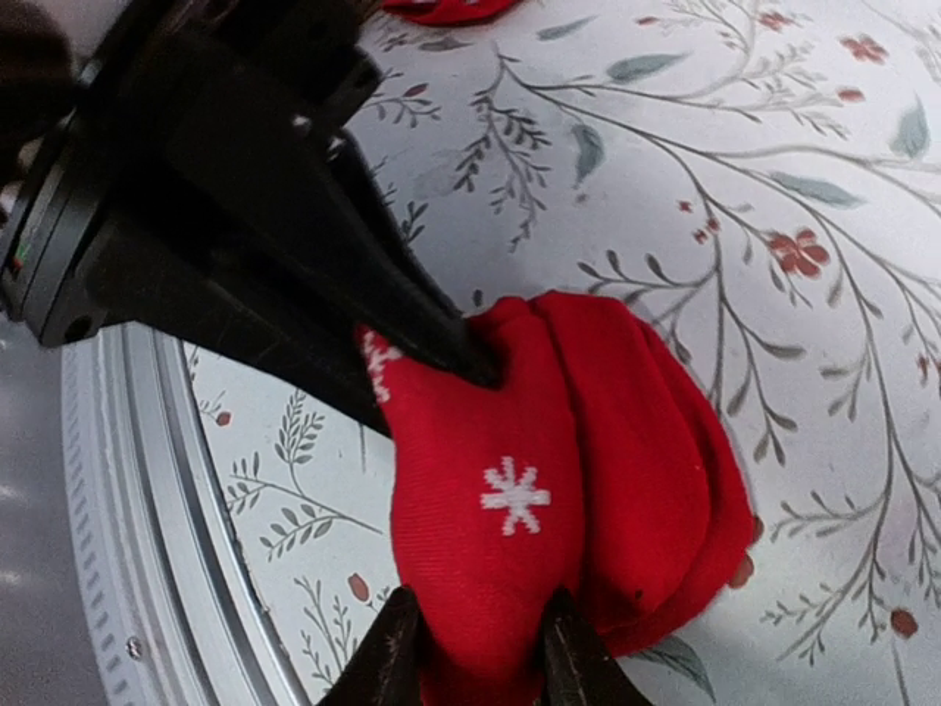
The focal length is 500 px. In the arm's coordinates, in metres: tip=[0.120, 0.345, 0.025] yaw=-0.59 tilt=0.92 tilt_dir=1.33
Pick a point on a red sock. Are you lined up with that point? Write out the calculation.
Red sock: at (485, 567)
Spot straight below the gripper: (479, 606)
Gap right in the picture ≈ 0.012 m
Gap up in the picture ≈ 0.009 m
Picture right, in the arm's axes = (cos(yaw), sin(yaw)) = (cos(-0.59), sin(-0.59)) = (0.831, -0.556)
Picture up, in the arm's axes = (-sin(yaw), cos(yaw)) = (0.556, 0.831)
Move = gap right × picture right + gap up × picture up = 0.012 × (0.831, -0.556) + 0.009 × (0.556, 0.831) = (0.015, 0.001) m
Target = tip + move = (0.120, 0.345) + (0.015, 0.001) = (0.135, 0.346) m
Length of the move = √(0.015² + 0.001²) = 0.015 m
Lined up (within 0.02 m)? 0.015 < 0.02, so yes
